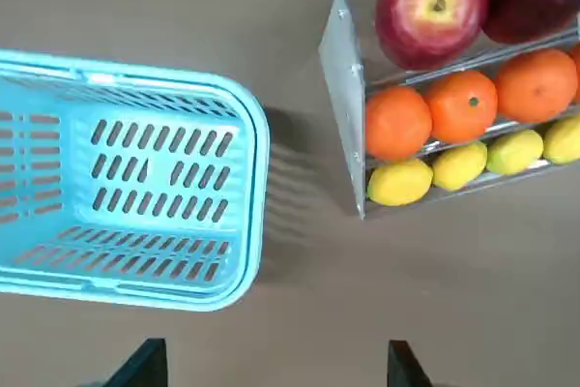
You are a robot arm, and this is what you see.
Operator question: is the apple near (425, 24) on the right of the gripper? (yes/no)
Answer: Yes
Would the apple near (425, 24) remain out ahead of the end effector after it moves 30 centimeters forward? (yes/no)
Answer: No
